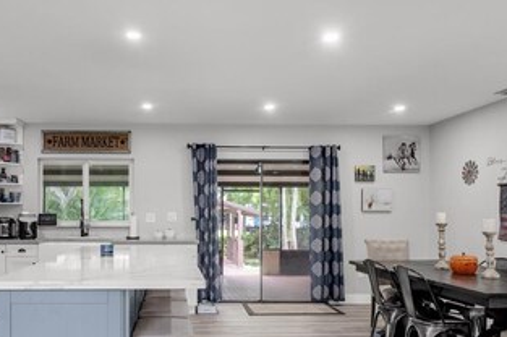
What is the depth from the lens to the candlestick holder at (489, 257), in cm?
383.0
